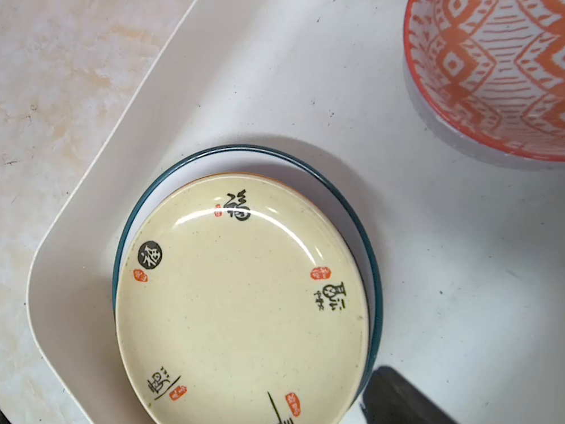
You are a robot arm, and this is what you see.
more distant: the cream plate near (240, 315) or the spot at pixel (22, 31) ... The spot at pixel (22, 31).
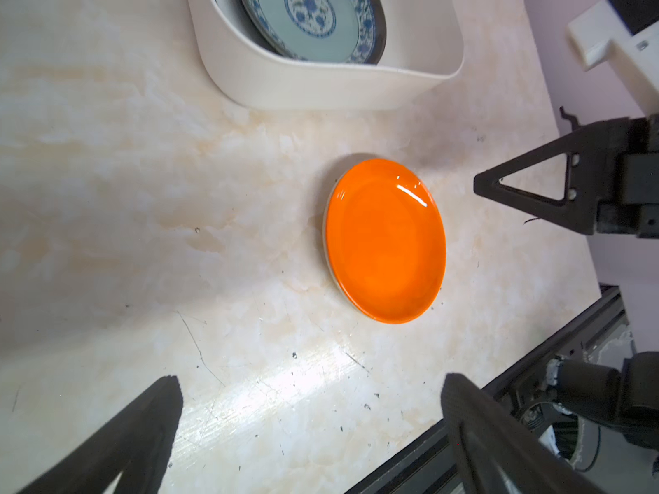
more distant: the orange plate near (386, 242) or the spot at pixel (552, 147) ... The orange plate near (386, 242).
